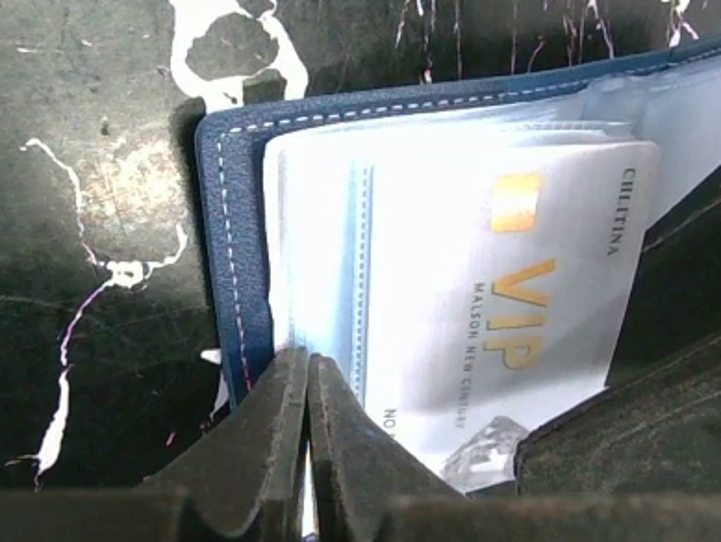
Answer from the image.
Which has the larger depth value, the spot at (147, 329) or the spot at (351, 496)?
the spot at (147, 329)
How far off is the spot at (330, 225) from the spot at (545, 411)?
6.9 cm
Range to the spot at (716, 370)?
11.6 cm
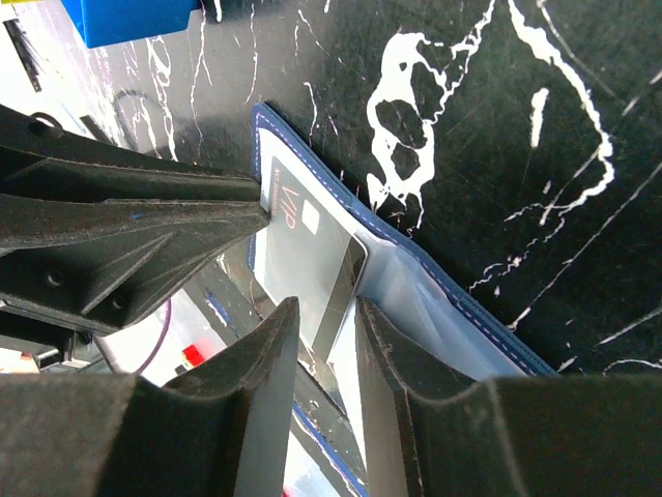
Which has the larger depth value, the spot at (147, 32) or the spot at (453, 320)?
the spot at (147, 32)
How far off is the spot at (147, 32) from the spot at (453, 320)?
14.7 cm
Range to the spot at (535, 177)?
8.4 cm
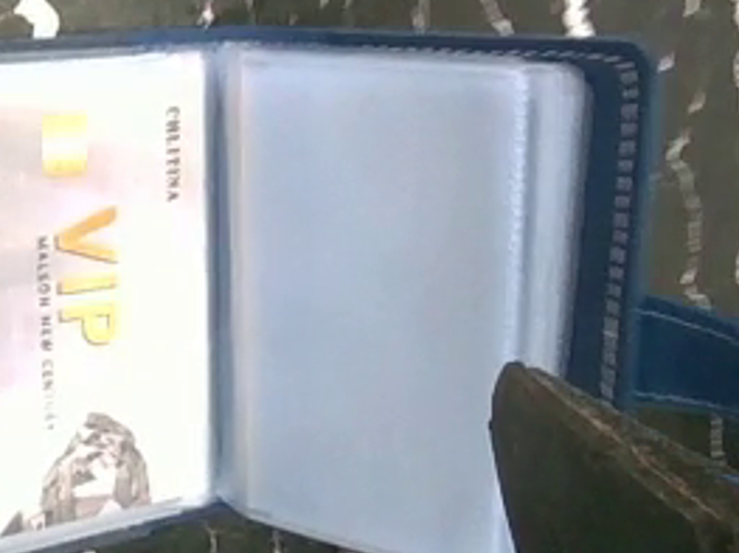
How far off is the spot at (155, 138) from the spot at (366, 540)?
8.7 cm
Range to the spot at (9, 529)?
20.6 cm
